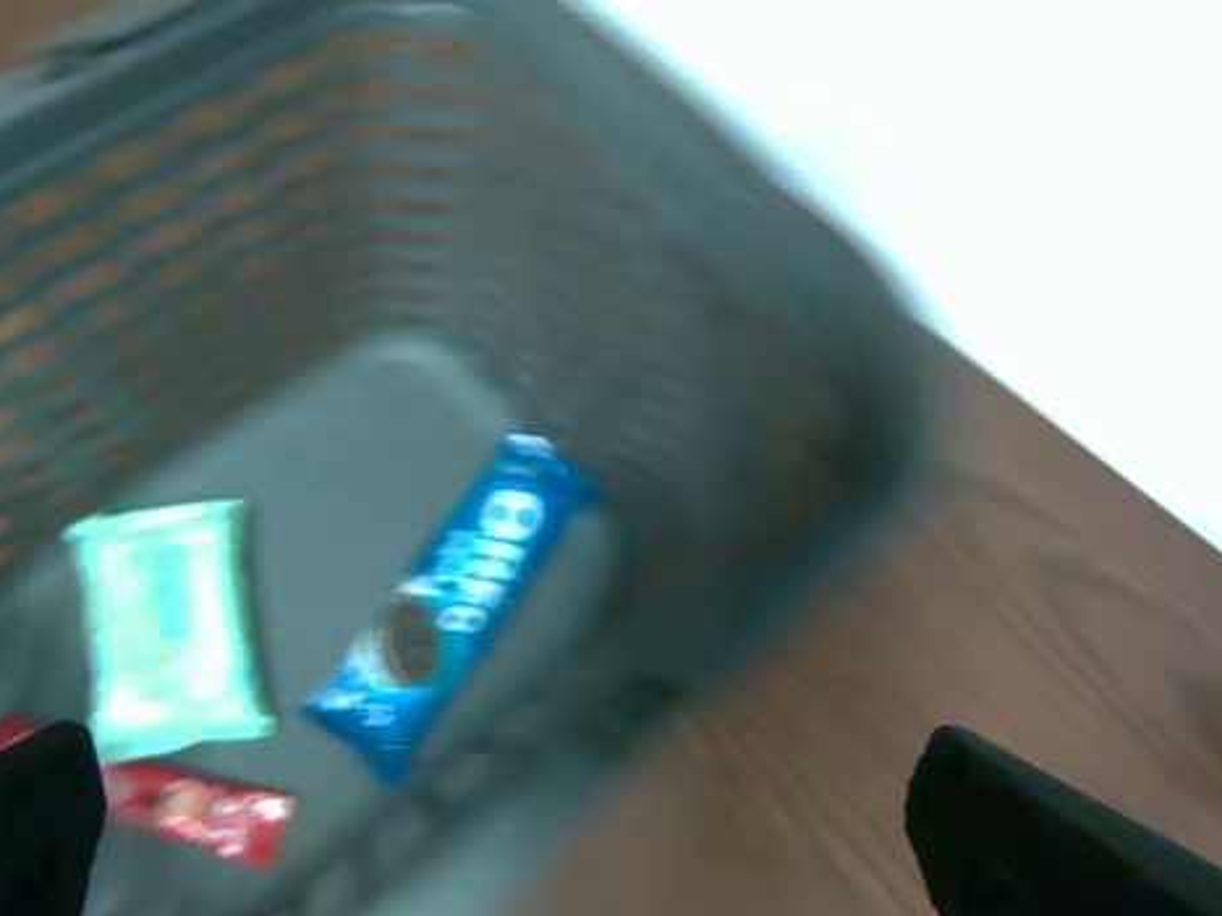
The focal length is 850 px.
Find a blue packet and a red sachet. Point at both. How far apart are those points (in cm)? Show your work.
Blue packet: pixel (409, 663), depth ≈ 44.3 cm
Red sachet: pixel (208, 812), depth ≈ 41.7 cm
Difference across the image ≈ 11.9 cm
Depth difference = 44.3 − 41.7 = 2.6 cm
Distance = √(difference across the image² + depth difference²) = √(11.9² + 2.6²) = 12.2 cm
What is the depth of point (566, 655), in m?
0.466
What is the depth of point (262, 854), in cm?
41.6
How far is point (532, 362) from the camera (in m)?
0.473
